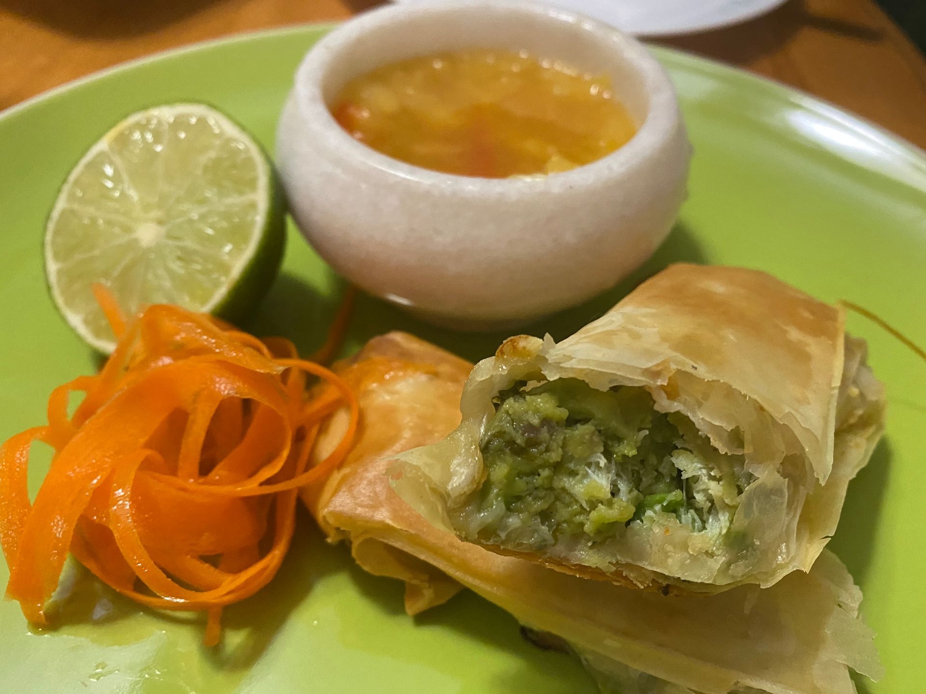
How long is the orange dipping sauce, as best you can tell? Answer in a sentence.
The true length of the orange dipping sauce, not its pixel size, is 6.1 cm.
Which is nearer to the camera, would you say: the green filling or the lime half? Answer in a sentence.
Between the green filling and the lime half, the one that comes first in depth is the green filling.
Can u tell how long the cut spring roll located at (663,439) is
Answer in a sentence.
Tip to tip, the cut spring roll located at (663,439) measures about 7.0 cm.
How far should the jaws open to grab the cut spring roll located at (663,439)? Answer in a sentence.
Measured across, the cut spring roll located at (663,439) comes to 4.3 cm.
